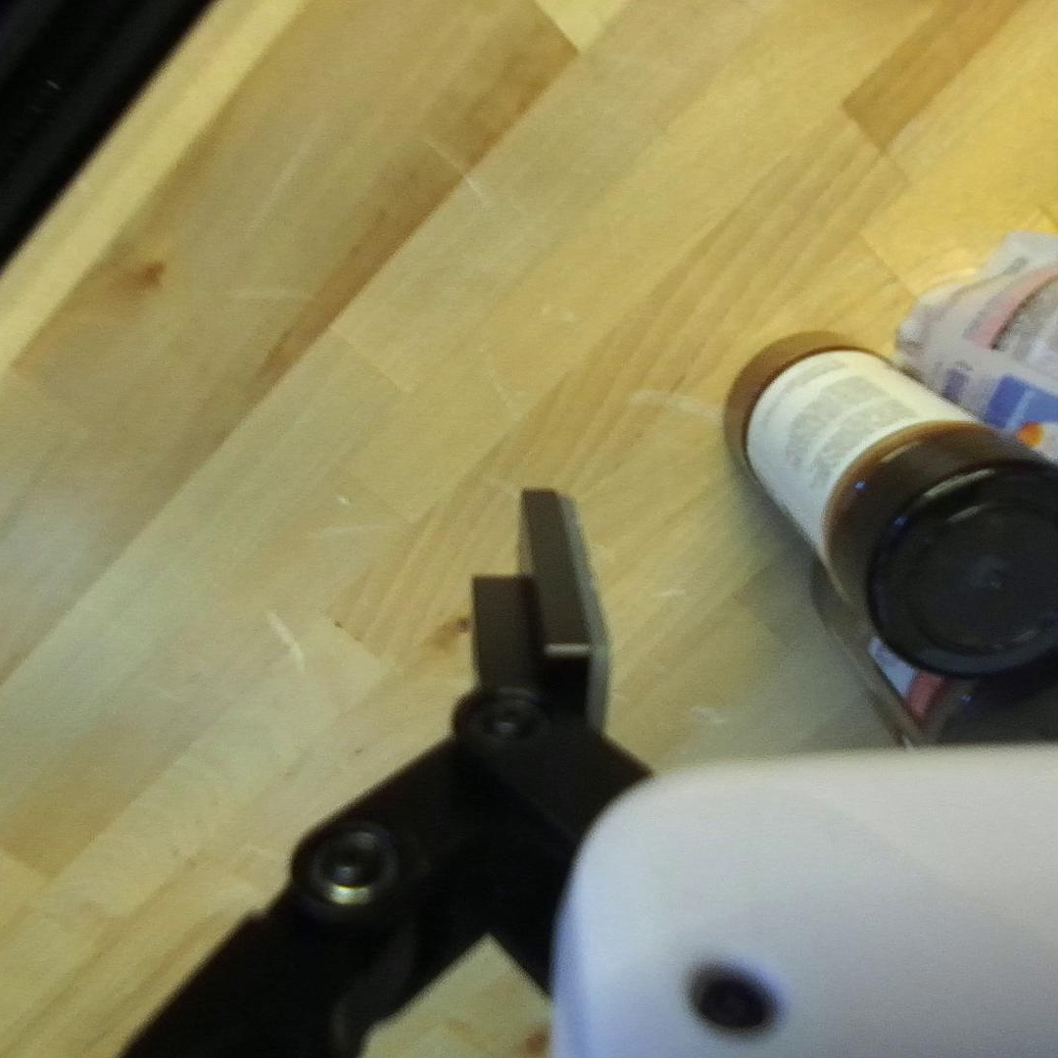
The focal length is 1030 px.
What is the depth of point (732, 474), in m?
0.295
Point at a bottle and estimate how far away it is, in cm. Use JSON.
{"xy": [958, 534], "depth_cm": 18.4}
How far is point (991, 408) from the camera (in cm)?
22.8
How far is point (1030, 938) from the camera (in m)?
0.072
